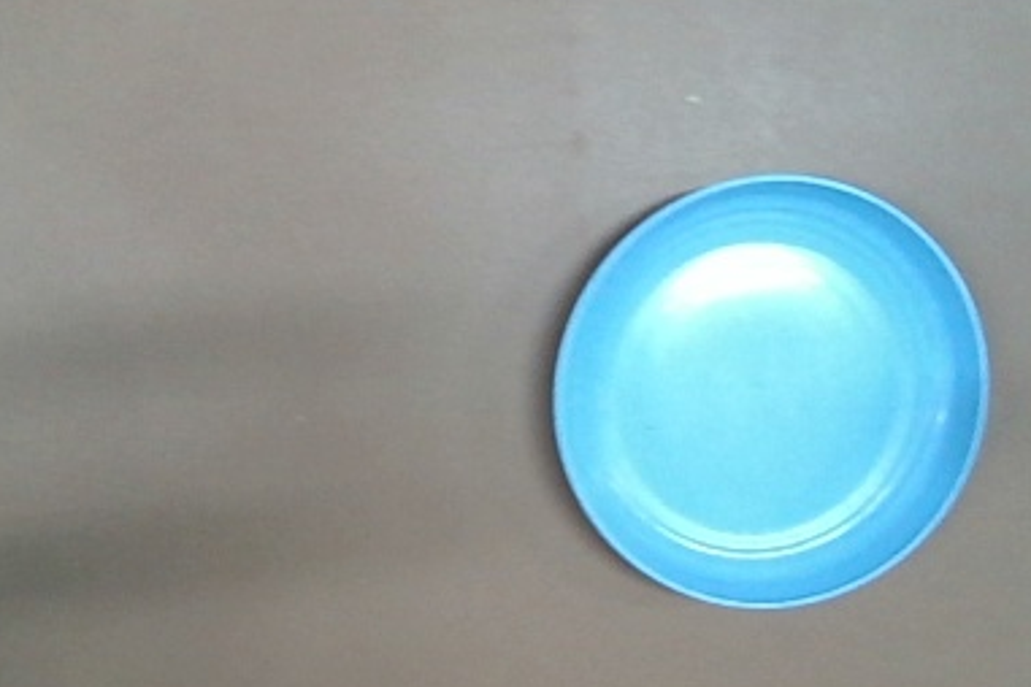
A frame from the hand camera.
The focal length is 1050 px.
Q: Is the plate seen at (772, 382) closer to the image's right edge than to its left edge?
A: yes
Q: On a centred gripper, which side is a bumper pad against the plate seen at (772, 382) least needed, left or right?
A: left
